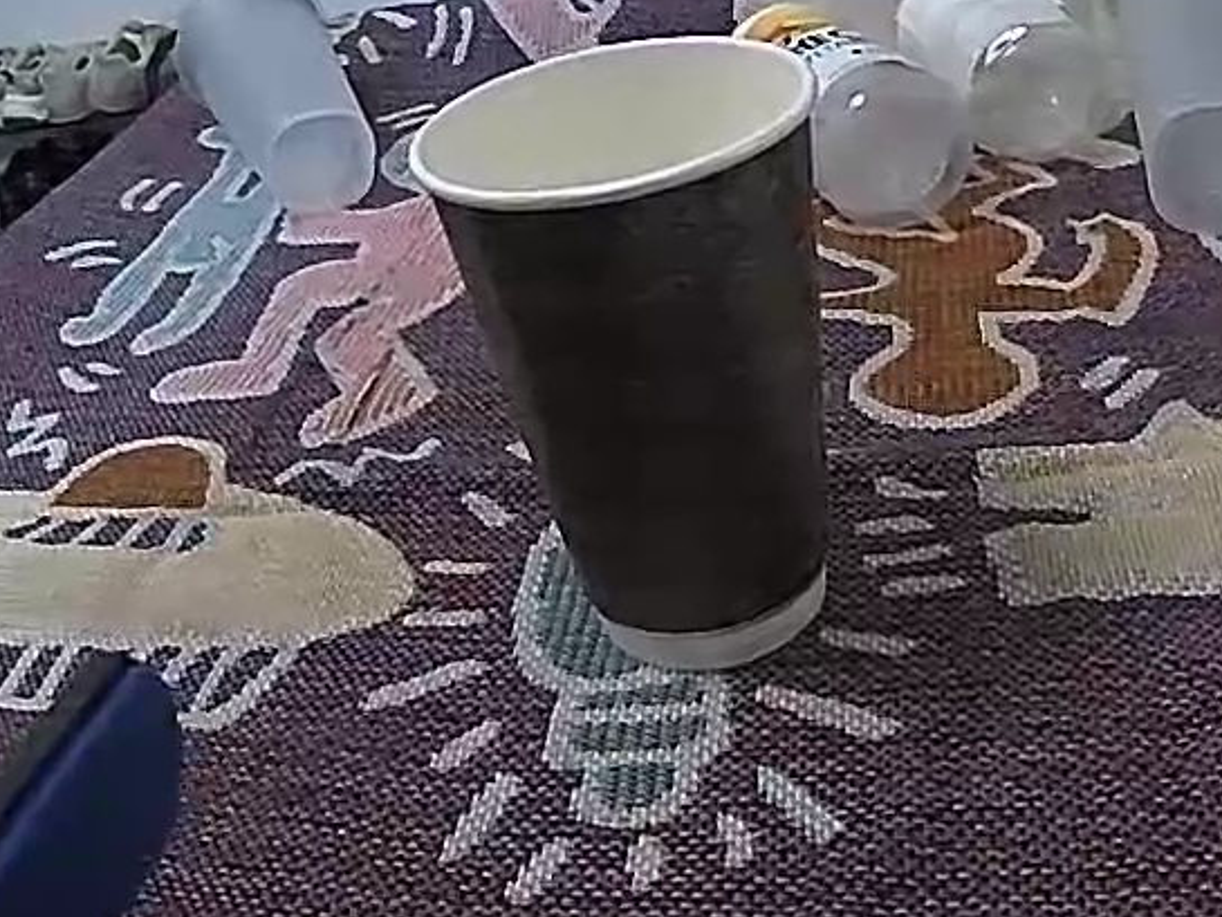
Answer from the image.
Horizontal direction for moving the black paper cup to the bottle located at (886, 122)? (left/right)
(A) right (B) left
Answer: (A) right
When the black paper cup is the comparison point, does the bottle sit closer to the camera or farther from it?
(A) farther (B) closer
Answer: (A) farther
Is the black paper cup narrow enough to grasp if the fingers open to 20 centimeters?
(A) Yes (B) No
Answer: (A) Yes
